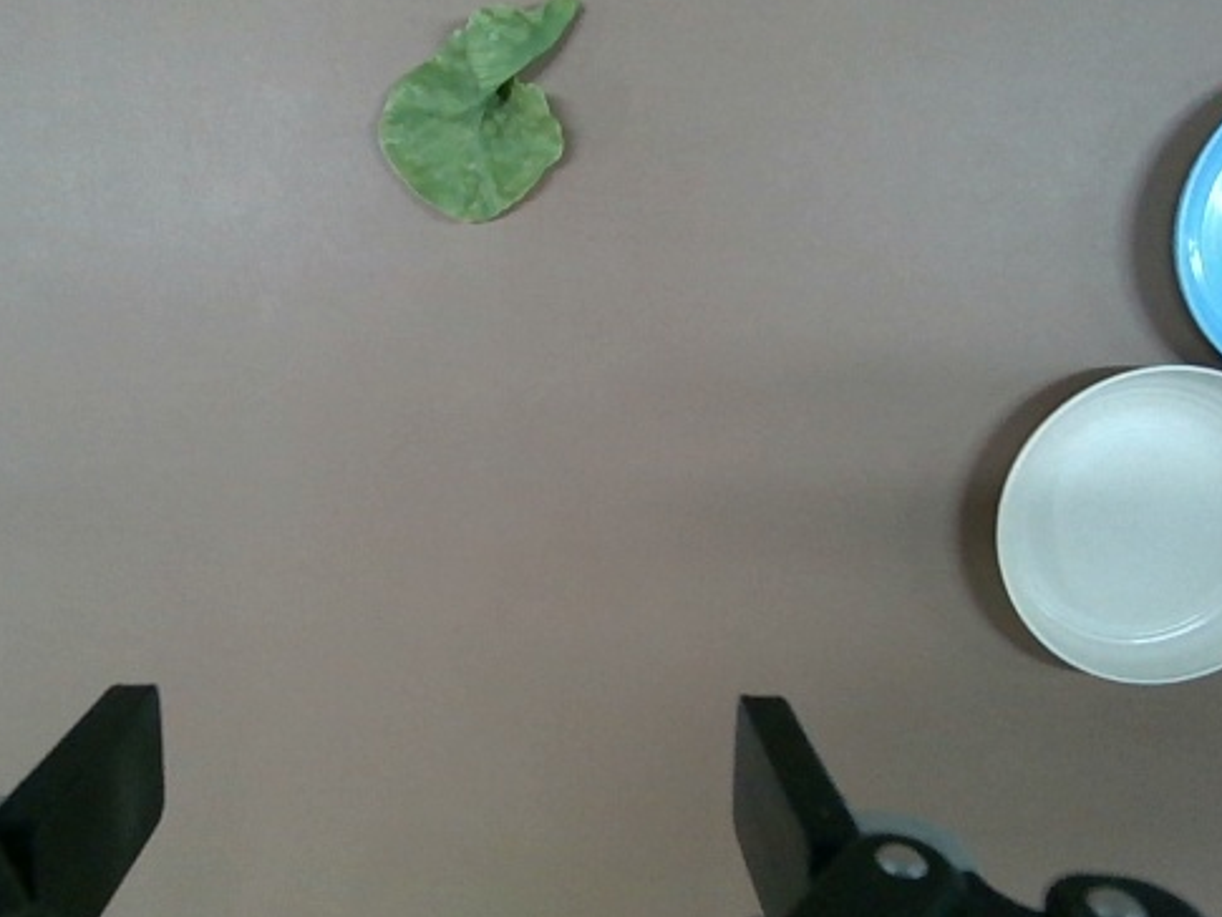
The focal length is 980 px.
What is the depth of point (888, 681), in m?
0.626
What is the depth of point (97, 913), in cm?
12.9
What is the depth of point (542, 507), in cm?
61.6
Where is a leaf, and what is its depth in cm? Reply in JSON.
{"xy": [472, 134], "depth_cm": 57.7}
